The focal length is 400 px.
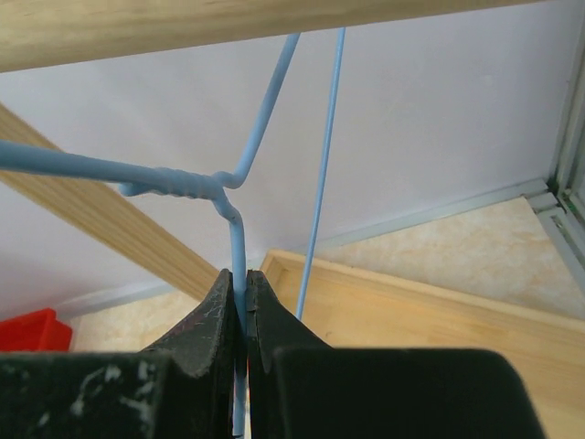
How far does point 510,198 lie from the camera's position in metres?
0.649

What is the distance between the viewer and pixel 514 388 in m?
0.034

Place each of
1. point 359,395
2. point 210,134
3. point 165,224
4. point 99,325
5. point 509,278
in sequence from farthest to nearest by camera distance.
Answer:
point 99,325
point 165,224
point 509,278
point 210,134
point 359,395

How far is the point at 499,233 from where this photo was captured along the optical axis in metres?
0.615

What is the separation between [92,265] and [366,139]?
0.576 metres

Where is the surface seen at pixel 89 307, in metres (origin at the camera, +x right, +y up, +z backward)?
(-0.449, -0.195, -0.829)

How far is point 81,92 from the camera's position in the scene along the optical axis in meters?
0.461

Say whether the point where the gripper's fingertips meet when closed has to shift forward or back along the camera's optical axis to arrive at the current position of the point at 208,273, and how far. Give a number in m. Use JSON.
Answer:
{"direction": "forward", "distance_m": 0.358}

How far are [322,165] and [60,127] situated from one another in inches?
14.40

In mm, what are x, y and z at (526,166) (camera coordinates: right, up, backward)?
(358, 81, -641)

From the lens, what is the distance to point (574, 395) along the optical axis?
0.475 meters

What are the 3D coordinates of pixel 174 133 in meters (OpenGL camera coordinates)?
(-0.162, 0.117, -0.527)

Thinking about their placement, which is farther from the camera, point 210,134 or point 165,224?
point 165,224

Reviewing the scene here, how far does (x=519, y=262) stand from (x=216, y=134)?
46.1 centimetres

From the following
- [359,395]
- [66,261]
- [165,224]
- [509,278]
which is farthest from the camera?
[66,261]

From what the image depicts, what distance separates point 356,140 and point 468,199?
0.234 meters

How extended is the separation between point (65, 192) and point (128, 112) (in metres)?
0.202

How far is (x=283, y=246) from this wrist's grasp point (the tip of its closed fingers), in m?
0.608

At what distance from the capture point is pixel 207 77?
18.41 inches

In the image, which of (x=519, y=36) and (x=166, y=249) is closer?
(x=166, y=249)

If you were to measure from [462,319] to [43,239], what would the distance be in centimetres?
70.0

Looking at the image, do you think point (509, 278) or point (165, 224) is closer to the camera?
point (509, 278)

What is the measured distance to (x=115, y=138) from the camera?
0.521m

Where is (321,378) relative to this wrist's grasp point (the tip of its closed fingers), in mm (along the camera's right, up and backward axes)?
(20, 8, 115)

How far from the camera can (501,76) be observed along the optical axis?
1.671ft

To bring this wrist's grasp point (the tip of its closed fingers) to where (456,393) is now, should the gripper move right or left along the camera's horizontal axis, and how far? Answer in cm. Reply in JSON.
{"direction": "right", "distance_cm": 3.1}

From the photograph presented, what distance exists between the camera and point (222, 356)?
7.1 centimetres
